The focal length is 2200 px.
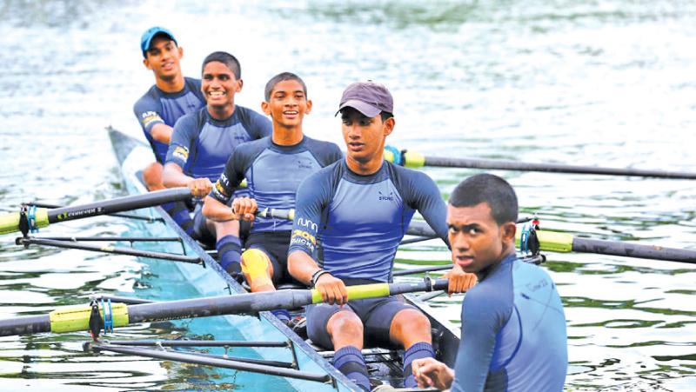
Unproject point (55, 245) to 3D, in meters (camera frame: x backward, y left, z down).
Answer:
(-20.94, 2.78, 0.47)

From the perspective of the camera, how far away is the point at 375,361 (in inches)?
564

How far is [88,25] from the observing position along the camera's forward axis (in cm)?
6975

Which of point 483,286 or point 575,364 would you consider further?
point 575,364

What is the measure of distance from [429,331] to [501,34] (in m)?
49.8

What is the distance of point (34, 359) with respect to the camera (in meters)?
17.6

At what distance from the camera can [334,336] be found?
1348cm

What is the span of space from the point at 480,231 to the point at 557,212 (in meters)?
17.8

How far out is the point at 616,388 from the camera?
15.3 metres

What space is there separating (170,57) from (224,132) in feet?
11.0

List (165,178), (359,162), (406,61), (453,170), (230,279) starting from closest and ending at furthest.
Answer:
(359,162), (230,279), (165,178), (453,170), (406,61)

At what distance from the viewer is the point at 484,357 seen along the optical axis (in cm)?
899

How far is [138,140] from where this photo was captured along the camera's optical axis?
1198 inches

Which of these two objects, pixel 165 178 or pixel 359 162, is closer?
pixel 359 162

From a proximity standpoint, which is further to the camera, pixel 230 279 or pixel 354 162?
pixel 230 279

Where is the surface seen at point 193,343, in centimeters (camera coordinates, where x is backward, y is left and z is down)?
(-1488, 104, 100)

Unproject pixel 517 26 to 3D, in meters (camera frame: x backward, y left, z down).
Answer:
(-65.69, -5.05, -5.06)

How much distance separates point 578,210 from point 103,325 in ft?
48.2

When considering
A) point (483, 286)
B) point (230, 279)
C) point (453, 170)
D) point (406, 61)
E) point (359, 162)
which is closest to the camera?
point (483, 286)

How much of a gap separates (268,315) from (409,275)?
6.71 meters

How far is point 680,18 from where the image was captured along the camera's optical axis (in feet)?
213

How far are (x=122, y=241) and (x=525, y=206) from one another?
6.02 meters

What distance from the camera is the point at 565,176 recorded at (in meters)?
31.3
